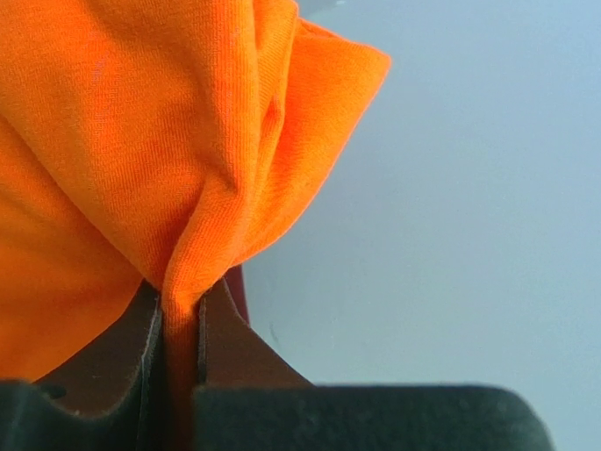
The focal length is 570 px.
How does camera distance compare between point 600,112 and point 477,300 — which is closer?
point 600,112

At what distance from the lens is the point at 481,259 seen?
433 millimetres

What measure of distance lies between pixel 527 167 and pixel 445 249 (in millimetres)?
80

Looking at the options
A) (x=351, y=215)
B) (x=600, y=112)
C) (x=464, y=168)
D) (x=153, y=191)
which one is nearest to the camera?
(x=153, y=191)

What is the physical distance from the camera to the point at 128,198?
124 millimetres

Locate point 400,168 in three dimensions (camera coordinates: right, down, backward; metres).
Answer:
(0.075, -0.044, -0.459)

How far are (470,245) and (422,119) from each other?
0.326 ft

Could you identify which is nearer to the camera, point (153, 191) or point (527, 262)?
point (153, 191)

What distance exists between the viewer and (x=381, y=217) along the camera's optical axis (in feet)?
1.539

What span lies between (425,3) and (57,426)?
0.456 meters

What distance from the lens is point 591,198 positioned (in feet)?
1.308

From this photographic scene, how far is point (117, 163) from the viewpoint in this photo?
0.403ft

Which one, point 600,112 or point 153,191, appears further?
point 600,112

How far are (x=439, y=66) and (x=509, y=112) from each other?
0.061 meters

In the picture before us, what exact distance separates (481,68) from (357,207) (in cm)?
13.7

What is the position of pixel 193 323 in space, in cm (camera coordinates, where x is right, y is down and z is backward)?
(-2.0, 1.8, -10.5)

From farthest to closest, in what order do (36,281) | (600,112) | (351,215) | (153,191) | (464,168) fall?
(351,215) → (464,168) → (600,112) → (36,281) → (153,191)

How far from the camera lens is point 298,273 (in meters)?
0.509

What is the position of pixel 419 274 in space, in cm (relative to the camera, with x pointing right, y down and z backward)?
(8.8, 3.6, -45.6)

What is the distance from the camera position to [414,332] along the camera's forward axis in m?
0.459

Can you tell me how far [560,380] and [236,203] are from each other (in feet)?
1.183

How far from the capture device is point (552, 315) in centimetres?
41.2

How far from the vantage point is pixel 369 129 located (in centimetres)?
47.1
